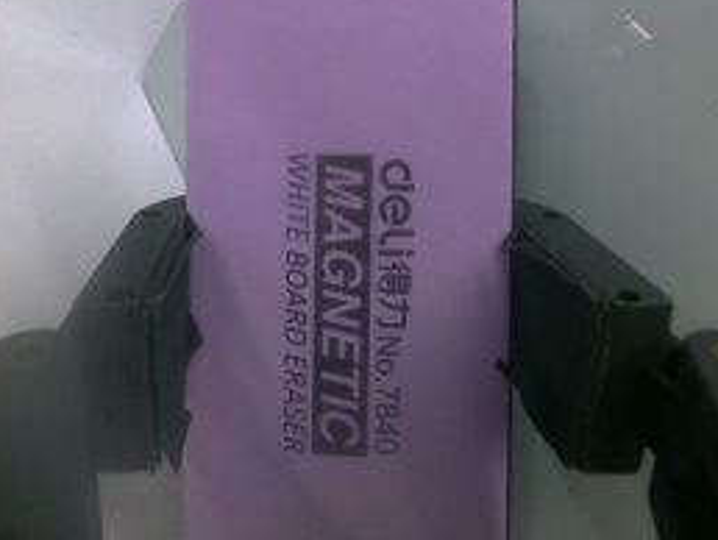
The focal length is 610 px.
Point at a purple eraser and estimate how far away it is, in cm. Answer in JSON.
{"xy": [352, 34], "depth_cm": 8.3}
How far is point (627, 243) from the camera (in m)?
0.10
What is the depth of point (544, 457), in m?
0.09
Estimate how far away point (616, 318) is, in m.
0.06
